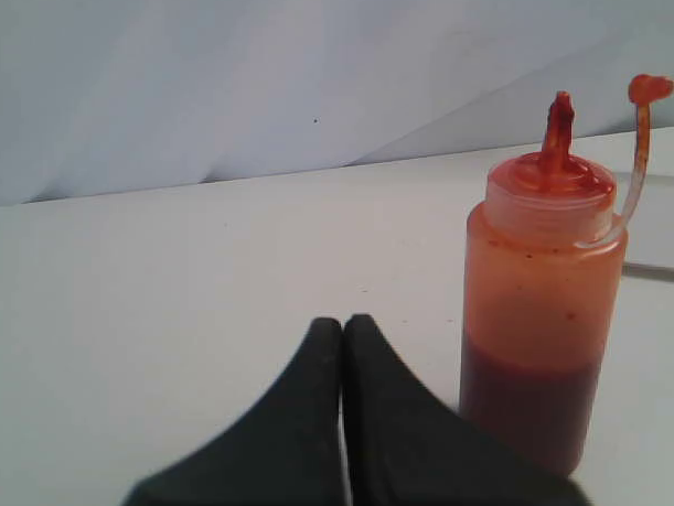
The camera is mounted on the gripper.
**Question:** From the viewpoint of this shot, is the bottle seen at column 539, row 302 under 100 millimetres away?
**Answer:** No

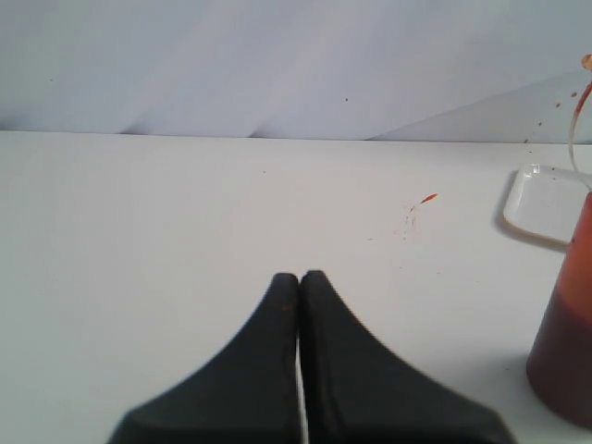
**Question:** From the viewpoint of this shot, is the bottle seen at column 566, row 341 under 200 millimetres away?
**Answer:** No

